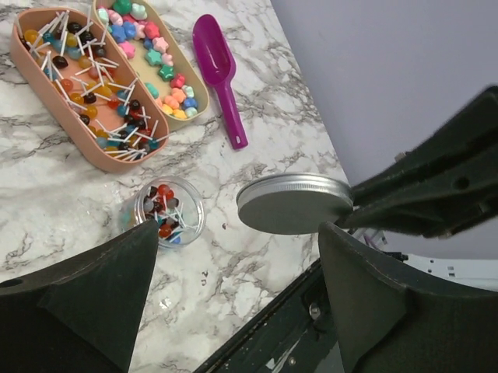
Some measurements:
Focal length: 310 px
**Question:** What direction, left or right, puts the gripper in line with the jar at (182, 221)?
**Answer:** left

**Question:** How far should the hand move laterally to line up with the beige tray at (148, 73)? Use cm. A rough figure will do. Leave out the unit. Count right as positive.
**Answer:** -14

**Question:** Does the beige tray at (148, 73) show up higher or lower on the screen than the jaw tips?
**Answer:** higher

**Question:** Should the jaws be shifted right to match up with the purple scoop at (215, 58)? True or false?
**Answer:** false

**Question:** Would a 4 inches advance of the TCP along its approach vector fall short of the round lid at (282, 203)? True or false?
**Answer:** false

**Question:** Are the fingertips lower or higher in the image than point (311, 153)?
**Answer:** lower

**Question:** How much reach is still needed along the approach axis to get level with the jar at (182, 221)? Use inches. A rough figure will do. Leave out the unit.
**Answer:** 5

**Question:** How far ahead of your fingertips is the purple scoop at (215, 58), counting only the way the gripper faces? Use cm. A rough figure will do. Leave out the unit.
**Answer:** 42

